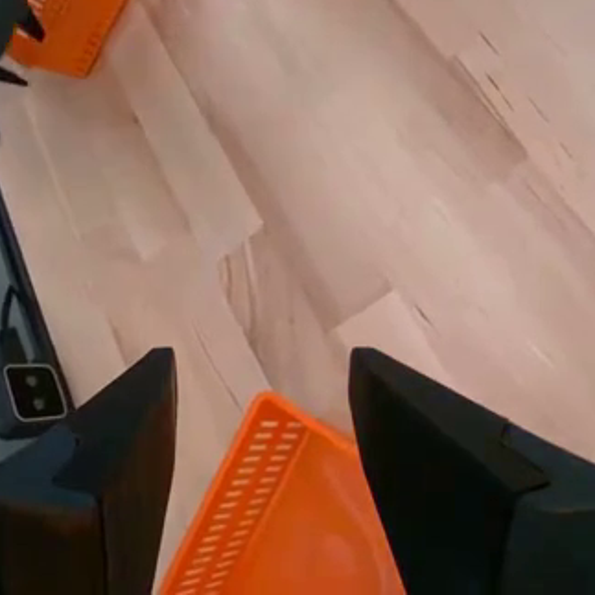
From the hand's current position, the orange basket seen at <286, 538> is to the right.
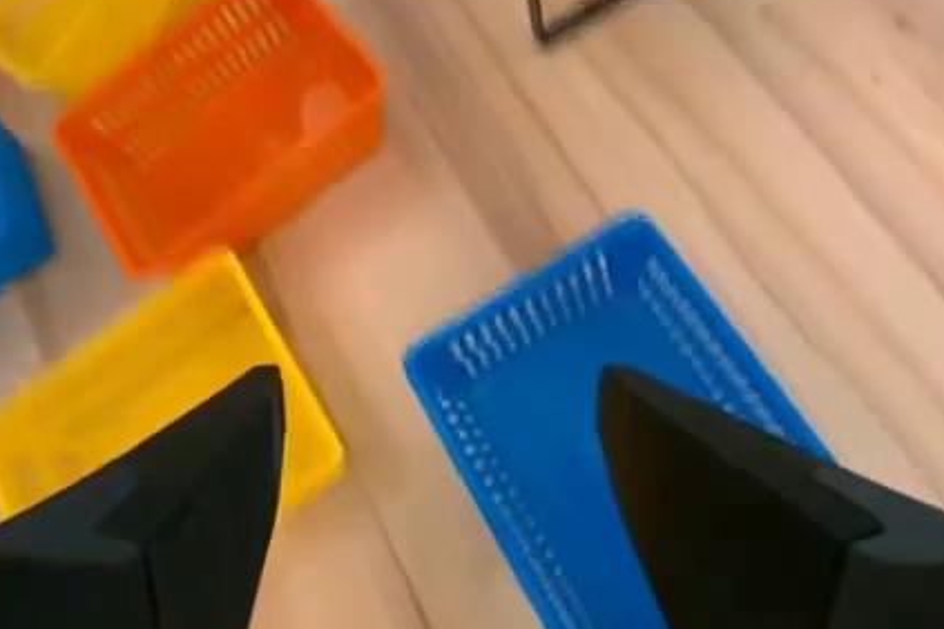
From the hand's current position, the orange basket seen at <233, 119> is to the left.
